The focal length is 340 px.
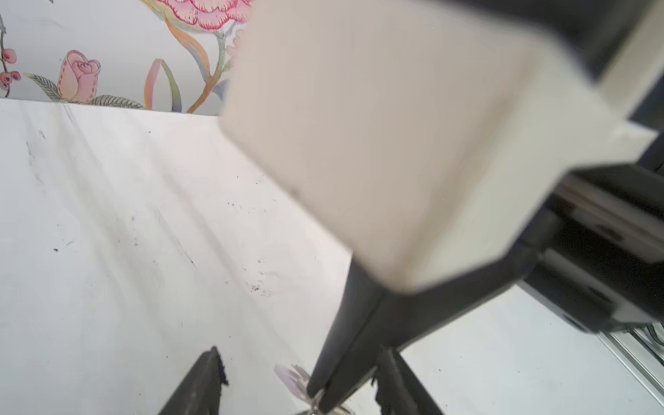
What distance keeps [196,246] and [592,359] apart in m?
0.321

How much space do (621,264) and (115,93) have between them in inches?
21.41

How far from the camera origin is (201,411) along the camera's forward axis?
7.7cm

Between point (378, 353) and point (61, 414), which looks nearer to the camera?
point (378, 353)

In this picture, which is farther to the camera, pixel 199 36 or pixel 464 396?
pixel 199 36

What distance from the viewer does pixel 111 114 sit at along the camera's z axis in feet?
1.210

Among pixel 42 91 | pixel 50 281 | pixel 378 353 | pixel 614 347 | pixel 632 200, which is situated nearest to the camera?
pixel 632 200

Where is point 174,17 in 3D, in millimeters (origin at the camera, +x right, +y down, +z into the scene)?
(-209, -236, 412)

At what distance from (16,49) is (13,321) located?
377mm

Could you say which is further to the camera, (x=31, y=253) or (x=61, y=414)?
(x=31, y=253)

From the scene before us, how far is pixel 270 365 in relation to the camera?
0.215 meters

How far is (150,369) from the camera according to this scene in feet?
0.629

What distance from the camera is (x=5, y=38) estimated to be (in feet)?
1.197

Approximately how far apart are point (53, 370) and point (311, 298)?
6.29 inches

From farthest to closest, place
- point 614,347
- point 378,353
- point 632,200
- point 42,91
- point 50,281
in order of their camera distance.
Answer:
point 42,91 → point 614,347 → point 50,281 → point 378,353 → point 632,200

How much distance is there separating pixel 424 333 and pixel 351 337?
0.89 inches

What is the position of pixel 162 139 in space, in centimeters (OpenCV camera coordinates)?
(-19.2, -7.2, 36.0)

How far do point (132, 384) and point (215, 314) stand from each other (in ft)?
0.193

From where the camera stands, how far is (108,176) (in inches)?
11.57

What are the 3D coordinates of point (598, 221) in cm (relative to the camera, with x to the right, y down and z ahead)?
(6.3, 0.3, 8.8)

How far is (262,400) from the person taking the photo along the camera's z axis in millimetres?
199

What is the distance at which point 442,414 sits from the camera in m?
0.076

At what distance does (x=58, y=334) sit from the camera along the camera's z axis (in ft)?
0.621
